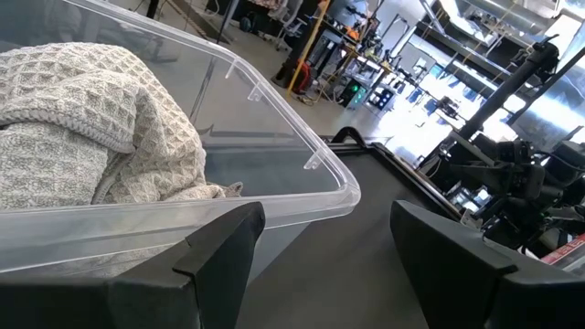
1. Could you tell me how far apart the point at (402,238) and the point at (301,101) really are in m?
3.92 m
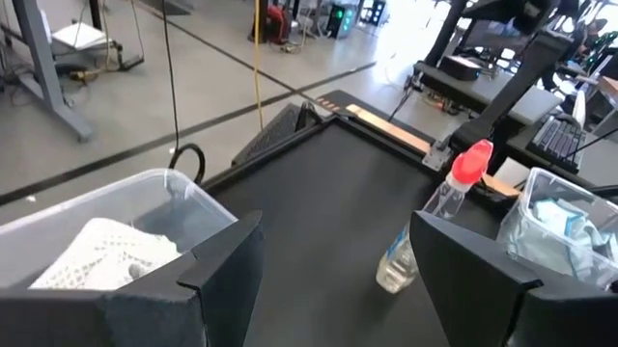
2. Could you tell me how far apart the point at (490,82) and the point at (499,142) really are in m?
0.30 m
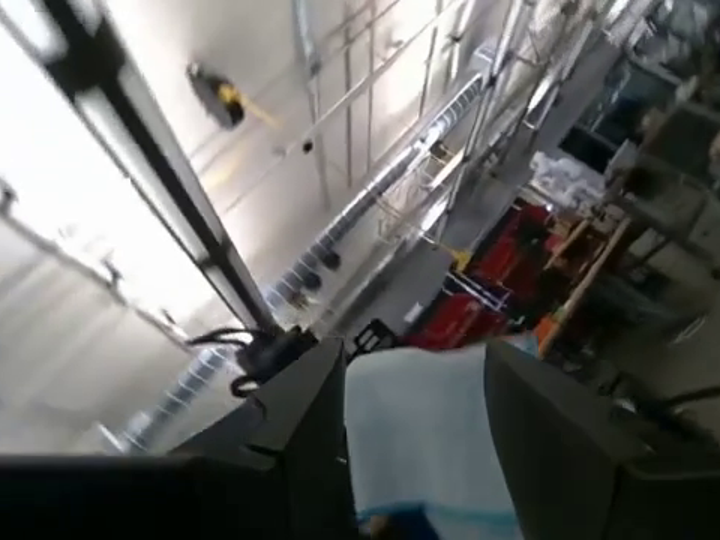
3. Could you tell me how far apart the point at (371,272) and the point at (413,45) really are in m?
2.50 m
